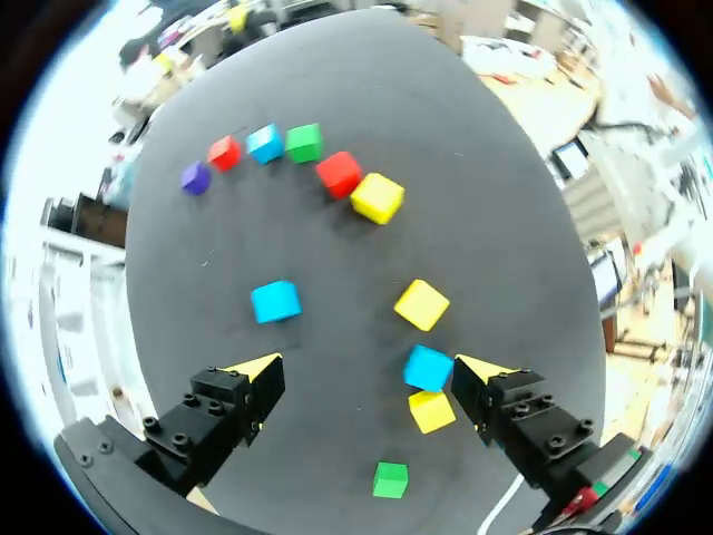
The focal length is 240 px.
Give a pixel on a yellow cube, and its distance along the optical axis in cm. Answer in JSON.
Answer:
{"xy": [431, 410], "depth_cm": 16.9}

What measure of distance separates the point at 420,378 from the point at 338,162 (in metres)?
0.204

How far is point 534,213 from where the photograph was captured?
0.681 ft

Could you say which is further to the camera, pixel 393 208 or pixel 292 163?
pixel 292 163

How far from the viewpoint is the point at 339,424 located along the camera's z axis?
0.201 meters

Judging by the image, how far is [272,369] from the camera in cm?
9.4

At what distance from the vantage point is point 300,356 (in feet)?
0.701

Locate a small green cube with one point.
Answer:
(390, 479)

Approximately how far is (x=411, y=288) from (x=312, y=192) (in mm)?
144

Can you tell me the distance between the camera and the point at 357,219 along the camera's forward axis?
0.225 m

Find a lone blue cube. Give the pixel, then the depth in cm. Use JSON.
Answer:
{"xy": [275, 301], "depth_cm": 19.3}

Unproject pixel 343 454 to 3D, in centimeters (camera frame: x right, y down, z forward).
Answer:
(-2.5, 19.4, 19.5)

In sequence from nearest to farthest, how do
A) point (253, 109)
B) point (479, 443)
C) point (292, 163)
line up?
point (479, 443), point (292, 163), point (253, 109)

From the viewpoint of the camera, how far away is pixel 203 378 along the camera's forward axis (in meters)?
0.064

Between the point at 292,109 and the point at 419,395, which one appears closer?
the point at 419,395

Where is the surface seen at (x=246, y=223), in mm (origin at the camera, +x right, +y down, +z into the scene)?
(-136, -56, 238)

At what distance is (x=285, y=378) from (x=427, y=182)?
0.813ft

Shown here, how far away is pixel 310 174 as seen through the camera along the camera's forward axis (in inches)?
9.34

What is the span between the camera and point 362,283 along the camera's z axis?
0.217m

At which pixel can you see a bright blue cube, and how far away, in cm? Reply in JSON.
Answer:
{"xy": [428, 368], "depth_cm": 17.2}

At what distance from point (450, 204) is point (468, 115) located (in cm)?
14.1
